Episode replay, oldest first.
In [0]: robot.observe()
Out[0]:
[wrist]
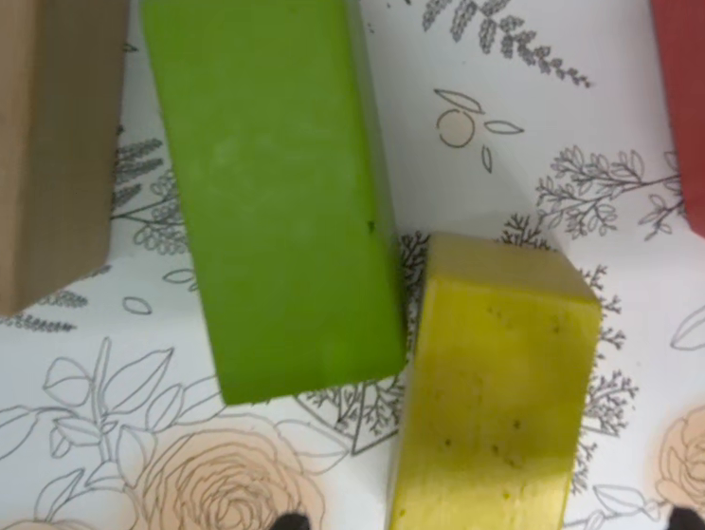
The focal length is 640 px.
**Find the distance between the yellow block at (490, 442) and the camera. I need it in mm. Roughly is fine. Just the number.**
109

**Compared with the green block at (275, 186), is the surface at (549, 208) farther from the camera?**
yep

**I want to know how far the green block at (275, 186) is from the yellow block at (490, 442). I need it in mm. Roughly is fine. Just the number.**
53

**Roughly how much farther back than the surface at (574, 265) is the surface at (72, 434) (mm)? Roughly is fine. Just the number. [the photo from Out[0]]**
22

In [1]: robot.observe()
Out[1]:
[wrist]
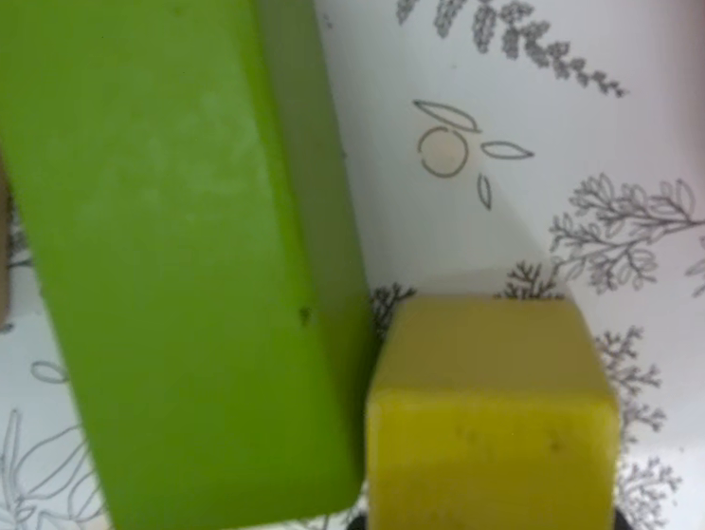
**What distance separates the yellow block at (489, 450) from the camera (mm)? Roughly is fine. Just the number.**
73

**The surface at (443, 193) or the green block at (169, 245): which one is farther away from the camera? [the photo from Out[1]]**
surface at (443, 193)

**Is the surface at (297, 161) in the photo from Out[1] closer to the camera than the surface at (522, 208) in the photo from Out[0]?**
yep

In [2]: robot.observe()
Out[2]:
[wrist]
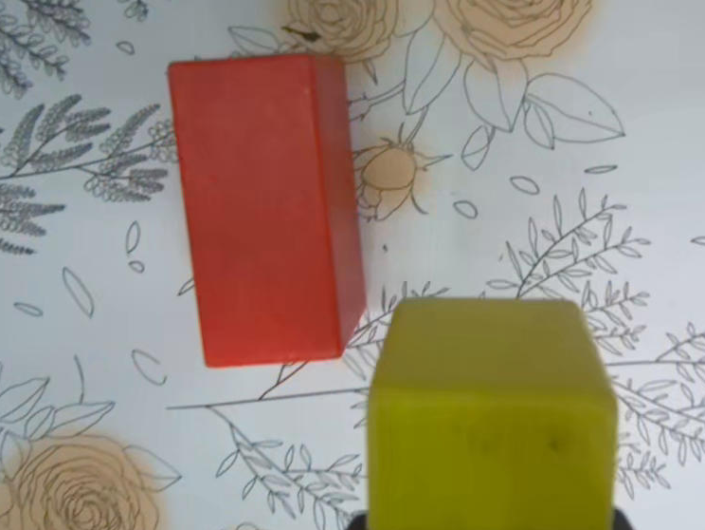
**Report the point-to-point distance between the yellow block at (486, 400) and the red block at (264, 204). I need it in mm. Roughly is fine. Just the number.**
76

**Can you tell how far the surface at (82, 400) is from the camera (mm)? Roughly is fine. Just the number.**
189

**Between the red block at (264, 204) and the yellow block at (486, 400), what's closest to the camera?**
yellow block

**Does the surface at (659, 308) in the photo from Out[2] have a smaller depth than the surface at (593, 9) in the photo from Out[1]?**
nope

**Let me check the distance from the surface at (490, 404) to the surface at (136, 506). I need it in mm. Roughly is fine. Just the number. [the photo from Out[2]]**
149

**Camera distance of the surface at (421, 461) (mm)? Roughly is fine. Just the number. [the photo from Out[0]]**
111

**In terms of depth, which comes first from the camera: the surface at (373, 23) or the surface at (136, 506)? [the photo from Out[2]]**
surface at (373, 23)

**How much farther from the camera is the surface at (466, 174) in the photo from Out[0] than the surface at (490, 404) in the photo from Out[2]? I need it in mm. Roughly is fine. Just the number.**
57

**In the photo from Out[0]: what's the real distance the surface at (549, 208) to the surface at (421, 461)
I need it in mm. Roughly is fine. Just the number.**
52

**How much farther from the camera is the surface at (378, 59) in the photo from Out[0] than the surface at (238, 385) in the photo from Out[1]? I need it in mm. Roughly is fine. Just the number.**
45

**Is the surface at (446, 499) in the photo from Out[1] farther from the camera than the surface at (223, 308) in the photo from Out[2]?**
nope

